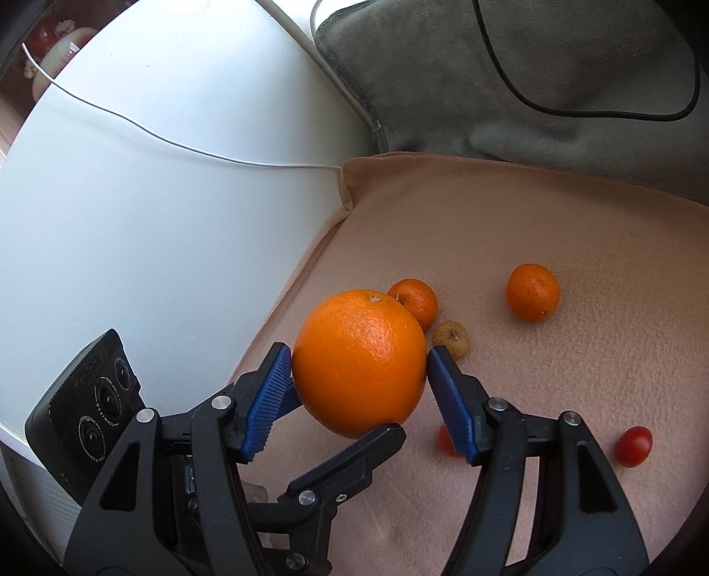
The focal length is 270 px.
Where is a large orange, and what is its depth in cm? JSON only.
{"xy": [360, 347], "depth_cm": 10.1}
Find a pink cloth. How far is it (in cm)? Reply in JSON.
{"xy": [464, 240], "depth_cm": 21.3}
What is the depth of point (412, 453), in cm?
15.1
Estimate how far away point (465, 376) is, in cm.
8.8
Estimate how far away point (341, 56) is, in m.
0.21
